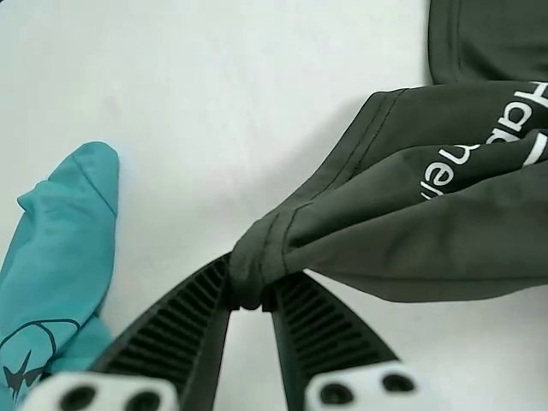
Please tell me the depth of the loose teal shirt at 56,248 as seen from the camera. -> about 33.0 centimetres
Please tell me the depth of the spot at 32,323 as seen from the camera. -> about 31.8 centimetres
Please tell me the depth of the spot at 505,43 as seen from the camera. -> about 24.3 centimetres
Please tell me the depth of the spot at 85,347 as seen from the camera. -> about 30.5 centimetres
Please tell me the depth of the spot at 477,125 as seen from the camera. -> about 22.1 centimetres
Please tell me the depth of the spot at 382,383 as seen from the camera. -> about 7.6 centimetres
